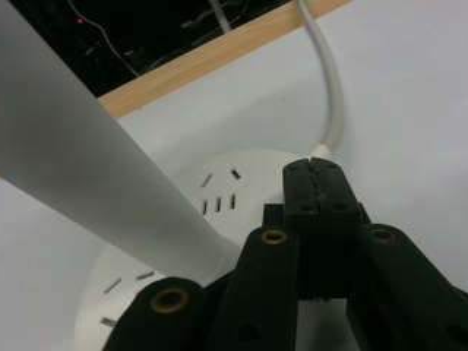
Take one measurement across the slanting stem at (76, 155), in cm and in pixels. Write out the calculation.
Physical span ≈ 2.1 cm
Opposite edges: (33, 196), (114, 120)
Span in the image = sqrt((114 - 33)^2 + (196 - 120)^2) = 111 px
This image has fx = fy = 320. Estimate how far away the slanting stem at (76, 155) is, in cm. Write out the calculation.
Depth = focal length * physical span / span in the image = 320 * 2.1 / 111 = 6.1 cm
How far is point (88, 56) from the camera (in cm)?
140.3
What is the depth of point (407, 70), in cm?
18.9
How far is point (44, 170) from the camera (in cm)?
5.8
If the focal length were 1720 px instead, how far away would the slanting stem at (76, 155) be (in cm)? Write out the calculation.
Depth = focal length * physical span / span in the image = 1720 * 2.1 / 111 = 32.5 cm
